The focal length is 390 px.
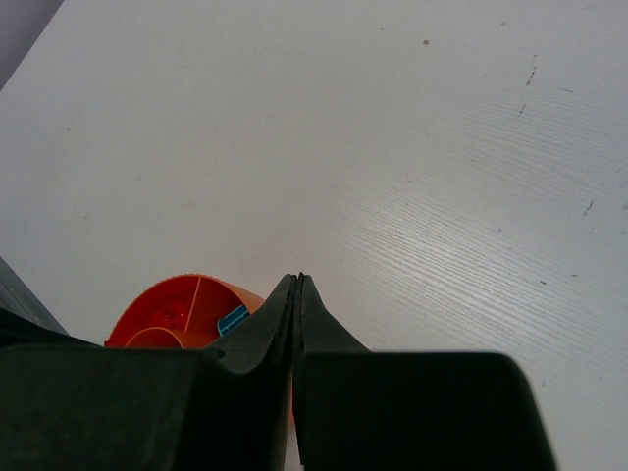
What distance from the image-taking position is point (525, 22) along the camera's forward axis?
0.363 meters

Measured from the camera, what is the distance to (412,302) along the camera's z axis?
0.323 meters

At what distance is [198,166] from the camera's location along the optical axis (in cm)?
46.0

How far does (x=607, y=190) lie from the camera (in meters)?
0.295

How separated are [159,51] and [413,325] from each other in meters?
0.523

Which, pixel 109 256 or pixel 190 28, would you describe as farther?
pixel 190 28

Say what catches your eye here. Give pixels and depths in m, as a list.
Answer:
- table [392, 147]: 0.374 m

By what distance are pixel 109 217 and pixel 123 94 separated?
7.76 inches

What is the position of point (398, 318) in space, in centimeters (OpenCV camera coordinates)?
(7.1, 6.5, 32.3)

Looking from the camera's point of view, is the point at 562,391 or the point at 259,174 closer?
the point at 562,391

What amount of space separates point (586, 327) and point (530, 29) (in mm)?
276

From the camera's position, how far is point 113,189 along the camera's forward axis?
503mm

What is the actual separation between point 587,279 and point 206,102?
0.447m

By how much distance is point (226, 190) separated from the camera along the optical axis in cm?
43.3

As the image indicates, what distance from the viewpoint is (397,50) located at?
1.333ft

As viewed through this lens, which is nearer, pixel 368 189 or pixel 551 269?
pixel 551 269

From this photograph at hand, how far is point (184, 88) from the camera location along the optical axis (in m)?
0.512

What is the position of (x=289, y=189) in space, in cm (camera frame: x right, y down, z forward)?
(-2.5, -5.4, 40.3)
